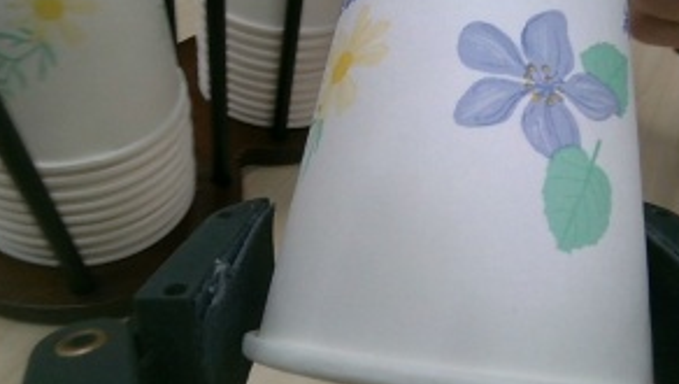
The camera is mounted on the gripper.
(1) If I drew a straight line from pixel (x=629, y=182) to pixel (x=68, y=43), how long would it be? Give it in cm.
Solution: 12.7
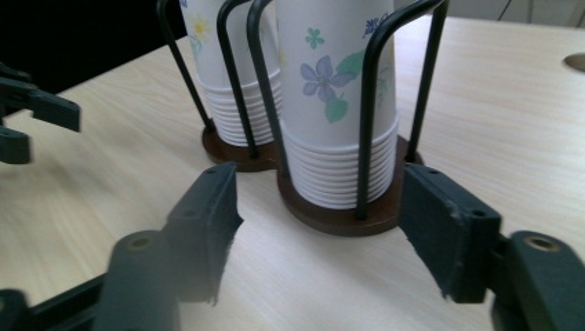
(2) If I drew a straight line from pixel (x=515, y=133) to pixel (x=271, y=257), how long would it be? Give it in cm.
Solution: 21.7
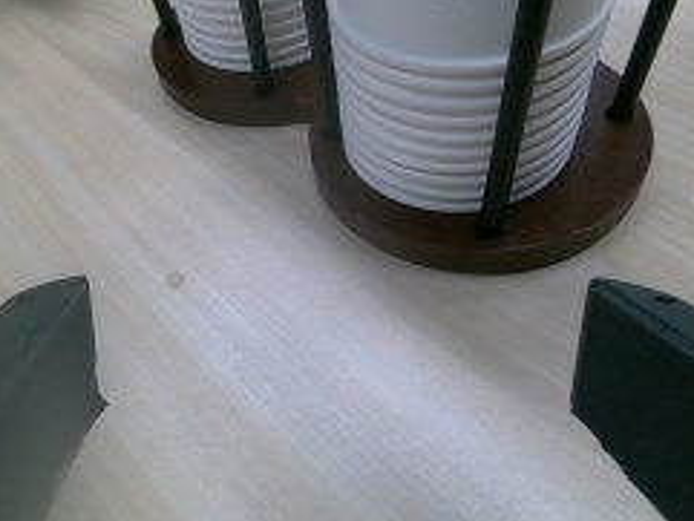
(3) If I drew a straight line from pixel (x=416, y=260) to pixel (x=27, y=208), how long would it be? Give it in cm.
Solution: 14.6
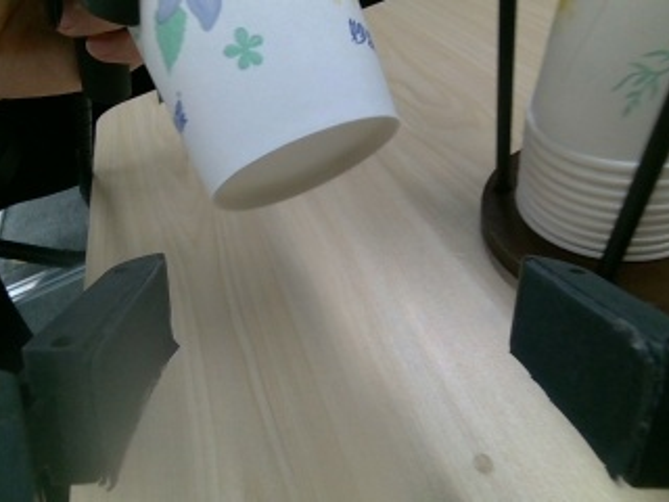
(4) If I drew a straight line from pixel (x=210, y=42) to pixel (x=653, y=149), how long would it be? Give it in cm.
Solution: 12.3
